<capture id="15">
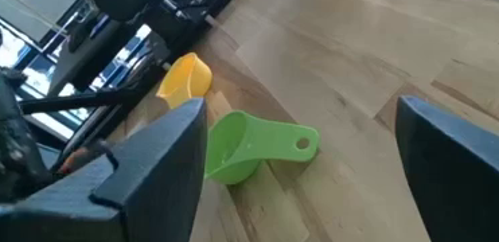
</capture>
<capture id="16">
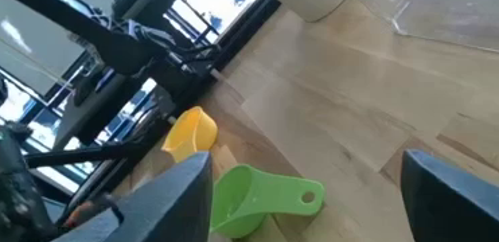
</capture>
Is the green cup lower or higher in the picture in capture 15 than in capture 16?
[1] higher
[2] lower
1

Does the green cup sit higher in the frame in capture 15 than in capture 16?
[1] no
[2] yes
2

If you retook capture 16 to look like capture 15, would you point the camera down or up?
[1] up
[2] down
2

